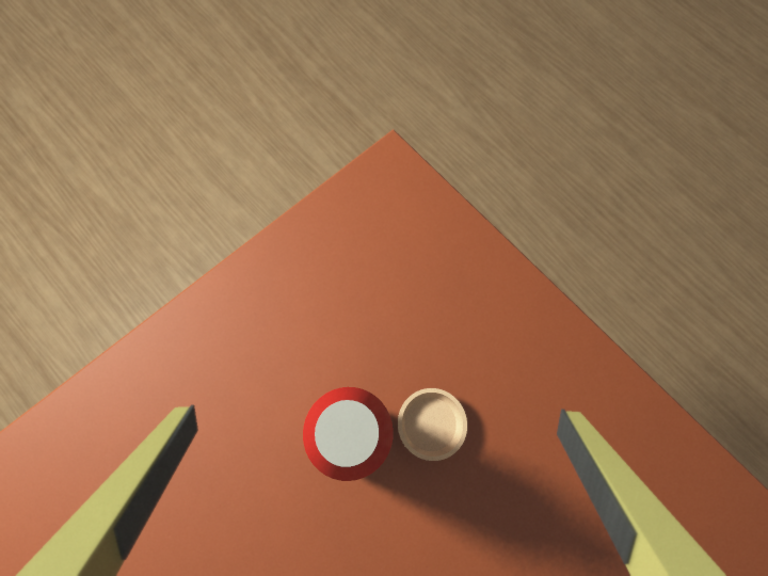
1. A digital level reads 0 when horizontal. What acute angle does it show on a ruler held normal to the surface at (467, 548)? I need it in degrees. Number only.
90
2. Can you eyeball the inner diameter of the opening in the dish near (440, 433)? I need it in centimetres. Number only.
4.6
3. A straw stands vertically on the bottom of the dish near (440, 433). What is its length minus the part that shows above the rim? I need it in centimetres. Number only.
1.0
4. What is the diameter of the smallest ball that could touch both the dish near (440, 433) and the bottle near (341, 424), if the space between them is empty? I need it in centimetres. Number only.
1.0
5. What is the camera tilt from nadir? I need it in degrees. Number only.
17
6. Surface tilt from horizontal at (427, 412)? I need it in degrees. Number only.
0
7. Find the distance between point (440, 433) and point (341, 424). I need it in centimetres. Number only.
15.6
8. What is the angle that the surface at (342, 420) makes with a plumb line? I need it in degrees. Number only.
90
